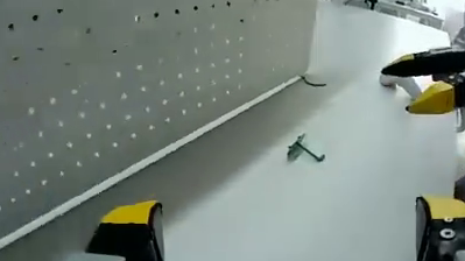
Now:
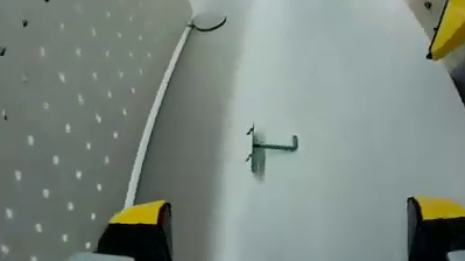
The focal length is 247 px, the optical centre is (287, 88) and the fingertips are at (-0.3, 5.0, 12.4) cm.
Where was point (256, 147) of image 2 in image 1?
[298, 145]
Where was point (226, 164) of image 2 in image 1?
[272, 147]
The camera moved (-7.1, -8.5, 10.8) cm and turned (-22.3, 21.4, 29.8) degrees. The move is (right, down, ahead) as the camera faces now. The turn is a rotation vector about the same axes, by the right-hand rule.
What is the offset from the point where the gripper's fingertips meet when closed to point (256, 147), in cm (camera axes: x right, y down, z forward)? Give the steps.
In image 1: (298, 145)
Lens distortion: small
Without the rotation = (298, 145) rotated by (22.3, -21.4, -29.8) degrees = (209, 62)
Parallax in y = 62 − 147 = -85 px
Pixels from centre = 62 − 88 = -26 px
Depth = (focal length × move down − pixels from centre × move ahead) ÷ parallax = (247 × (-8.5) − (-26) × 10.8) ÷ (-85) = (-2099.5 − (-280.8)) ÷ (-85) = -1818.7 ÷ (-85) = 21.4 cm
Right of the camera ≈ -2.8 cm
Down from the camera ≈ 5.3 cm
From the fingertips = (right, down, depth) − fingertips = (-2.8, 5.3, 21.4) − (-0.3, 5.0, 12.4) = (-2.5, 0.3, 9.0) cm
Between the fingers? no
